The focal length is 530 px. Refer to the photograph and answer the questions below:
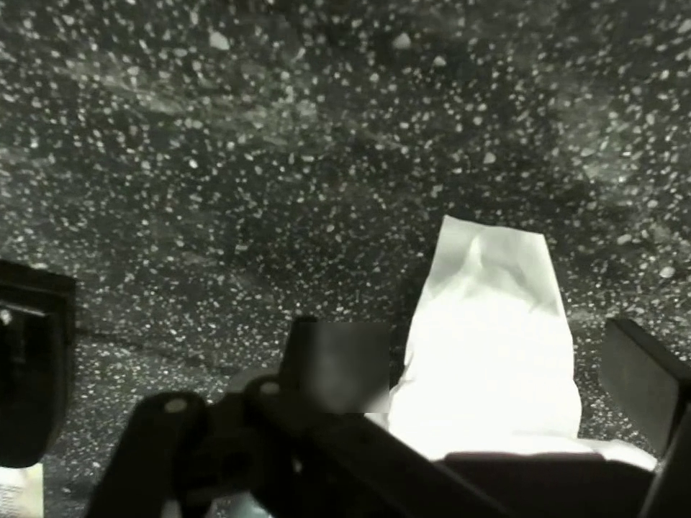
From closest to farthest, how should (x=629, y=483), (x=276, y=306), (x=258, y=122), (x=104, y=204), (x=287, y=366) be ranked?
(x=629, y=483), (x=287, y=366), (x=258, y=122), (x=104, y=204), (x=276, y=306)

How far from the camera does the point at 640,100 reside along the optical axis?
0.453 feet

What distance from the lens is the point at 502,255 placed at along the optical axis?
17.5 centimetres

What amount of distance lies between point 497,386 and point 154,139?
14.8cm

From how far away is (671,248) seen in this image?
17.0 cm

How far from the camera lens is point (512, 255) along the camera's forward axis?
175 millimetres

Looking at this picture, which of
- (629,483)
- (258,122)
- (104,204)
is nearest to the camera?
(629,483)

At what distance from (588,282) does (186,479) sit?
0.486ft

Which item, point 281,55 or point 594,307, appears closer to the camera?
point 281,55

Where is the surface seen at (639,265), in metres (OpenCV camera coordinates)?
(0.100, 0.002, 0.176)

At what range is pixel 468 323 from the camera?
190 mm

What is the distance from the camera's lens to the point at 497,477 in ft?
0.29

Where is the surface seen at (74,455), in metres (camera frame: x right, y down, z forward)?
(-0.152, 0.111, 0.301)

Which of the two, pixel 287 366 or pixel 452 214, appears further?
pixel 452 214

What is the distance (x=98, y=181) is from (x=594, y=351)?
0.19 metres

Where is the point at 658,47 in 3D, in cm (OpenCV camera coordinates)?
(7.8, -5.3, 12.9)

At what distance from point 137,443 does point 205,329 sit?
12.2cm

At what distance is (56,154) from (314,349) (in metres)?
0.10

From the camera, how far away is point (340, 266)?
0.615ft

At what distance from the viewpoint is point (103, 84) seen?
148 mm

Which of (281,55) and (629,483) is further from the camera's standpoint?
(281,55)

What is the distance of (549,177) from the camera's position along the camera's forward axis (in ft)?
0.51

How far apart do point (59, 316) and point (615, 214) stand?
0.640 feet
